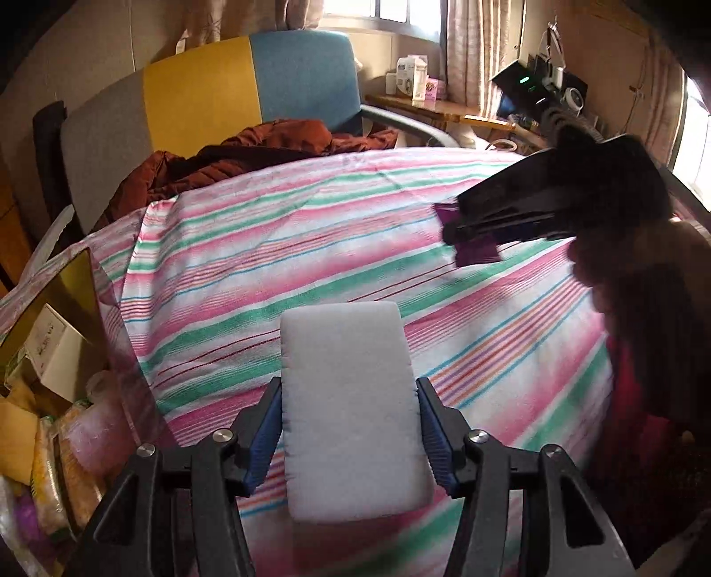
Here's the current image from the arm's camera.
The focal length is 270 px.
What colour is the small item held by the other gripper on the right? Purple
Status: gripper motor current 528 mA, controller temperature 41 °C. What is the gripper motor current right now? The gripper motor current is 528 mA.
What is the Euclidean distance between the surface at (464, 165) and the chair @ (249, 84), in centimetres? Return JSON. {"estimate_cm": 73.3}
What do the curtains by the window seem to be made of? Fabric
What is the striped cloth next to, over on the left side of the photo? A bin of assorted items
